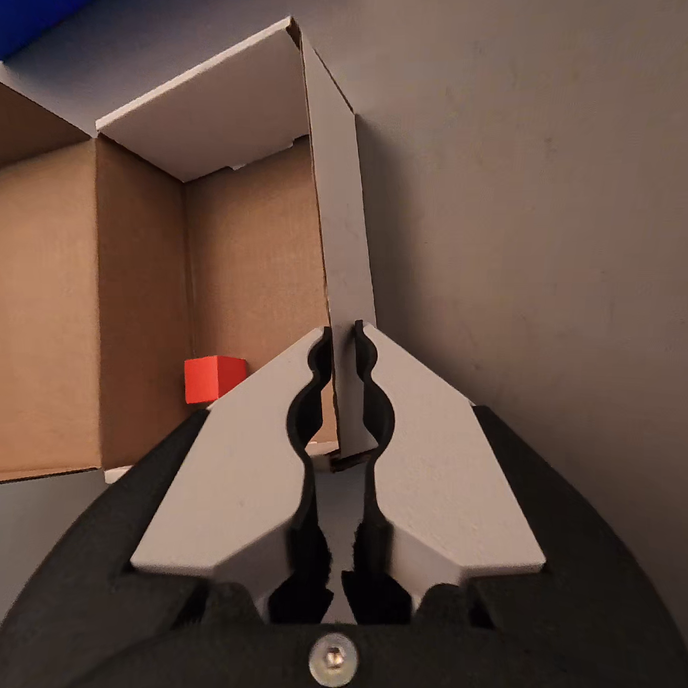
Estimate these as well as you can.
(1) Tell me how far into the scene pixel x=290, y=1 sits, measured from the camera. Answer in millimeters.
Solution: 223
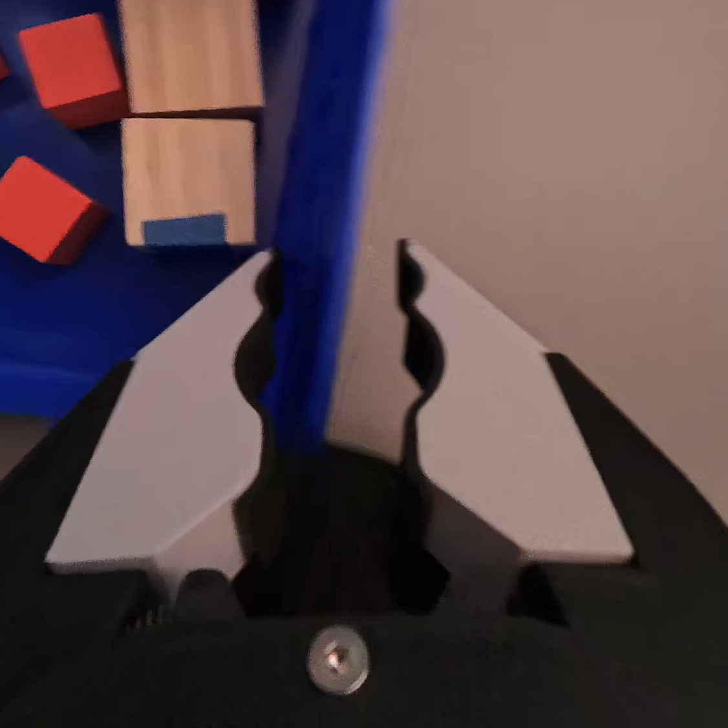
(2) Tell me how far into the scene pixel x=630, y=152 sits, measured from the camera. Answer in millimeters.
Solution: 220
